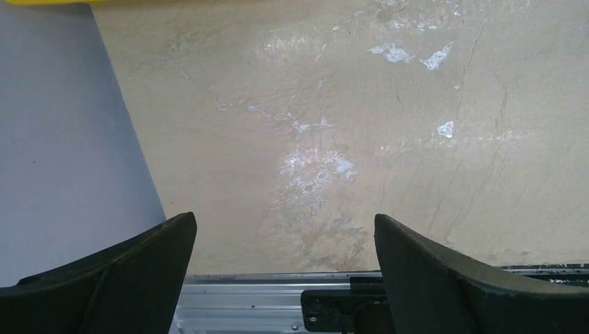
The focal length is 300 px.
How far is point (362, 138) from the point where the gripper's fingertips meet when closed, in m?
0.191

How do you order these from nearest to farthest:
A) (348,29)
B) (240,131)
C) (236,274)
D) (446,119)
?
(348,29) → (446,119) → (240,131) → (236,274)

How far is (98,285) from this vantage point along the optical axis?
75mm

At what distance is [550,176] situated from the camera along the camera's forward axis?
12.14 inches

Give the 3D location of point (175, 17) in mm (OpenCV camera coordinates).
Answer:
(-119, -145, 286)

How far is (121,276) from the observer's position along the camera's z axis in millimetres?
85

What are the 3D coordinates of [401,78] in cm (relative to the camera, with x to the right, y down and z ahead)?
(9.9, -8.5, 28.7)

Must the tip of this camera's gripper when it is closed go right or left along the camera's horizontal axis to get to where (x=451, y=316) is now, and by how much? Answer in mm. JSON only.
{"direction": "right", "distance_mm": 45}

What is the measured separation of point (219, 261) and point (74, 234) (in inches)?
6.85

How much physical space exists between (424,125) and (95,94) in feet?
1.117

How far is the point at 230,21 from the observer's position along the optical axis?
0.282m

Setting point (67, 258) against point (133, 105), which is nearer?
point (67, 258)

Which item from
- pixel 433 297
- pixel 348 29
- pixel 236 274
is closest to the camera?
pixel 433 297

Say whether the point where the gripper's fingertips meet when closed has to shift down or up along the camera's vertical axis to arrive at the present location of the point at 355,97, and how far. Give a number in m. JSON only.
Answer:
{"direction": "up", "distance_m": 0.095}

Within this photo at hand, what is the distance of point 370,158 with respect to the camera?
12.72 inches

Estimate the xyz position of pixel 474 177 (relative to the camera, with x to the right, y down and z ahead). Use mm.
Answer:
(189, 10, 318)

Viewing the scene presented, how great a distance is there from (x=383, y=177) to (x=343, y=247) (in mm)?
106

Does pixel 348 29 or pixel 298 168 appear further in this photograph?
pixel 298 168

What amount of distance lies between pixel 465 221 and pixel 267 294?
0.273 m

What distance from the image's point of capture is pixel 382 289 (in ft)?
1.286

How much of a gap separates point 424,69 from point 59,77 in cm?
34.1

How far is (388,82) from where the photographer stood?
0.950 ft

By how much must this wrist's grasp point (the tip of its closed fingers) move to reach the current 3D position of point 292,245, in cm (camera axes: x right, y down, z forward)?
(0.0, 7.5, 23.6)

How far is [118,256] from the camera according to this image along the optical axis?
0.289 feet

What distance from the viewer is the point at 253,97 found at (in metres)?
0.310

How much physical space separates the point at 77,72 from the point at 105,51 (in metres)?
0.040

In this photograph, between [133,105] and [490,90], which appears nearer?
[490,90]
